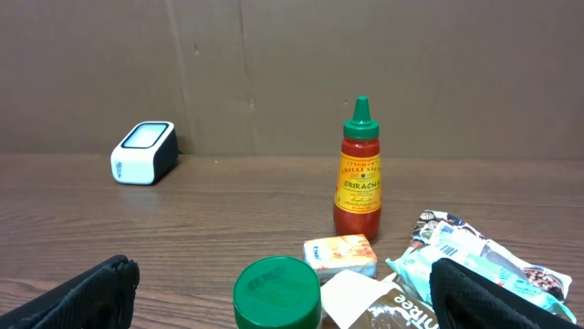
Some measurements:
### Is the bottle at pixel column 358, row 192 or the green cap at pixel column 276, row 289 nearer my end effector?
The hand is nearer to either the bottle at pixel column 358, row 192 or the green cap at pixel column 276, row 289, and that one is the green cap.

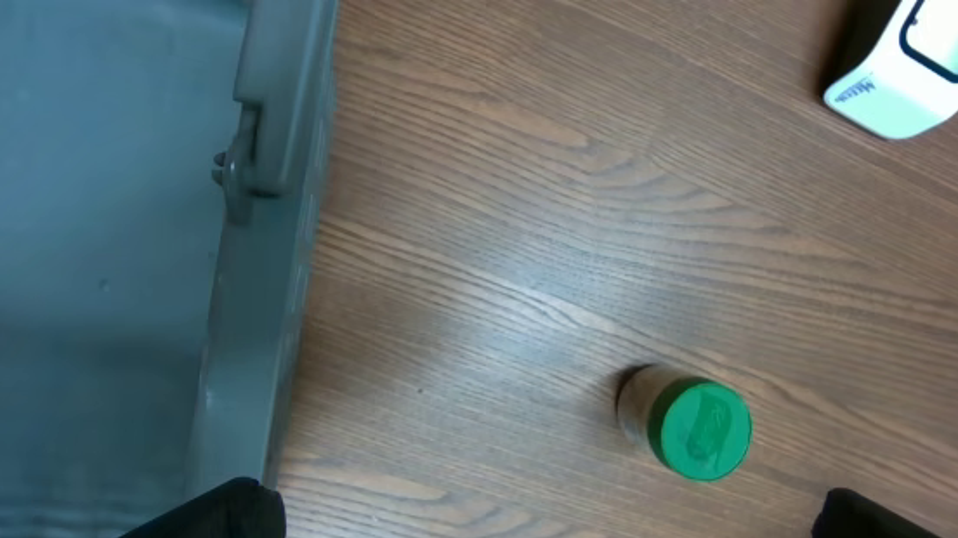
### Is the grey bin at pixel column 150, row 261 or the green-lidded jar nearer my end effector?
The hand is nearer to either the grey bin or the green-lidded jar, and that one is the green-lidded jar.

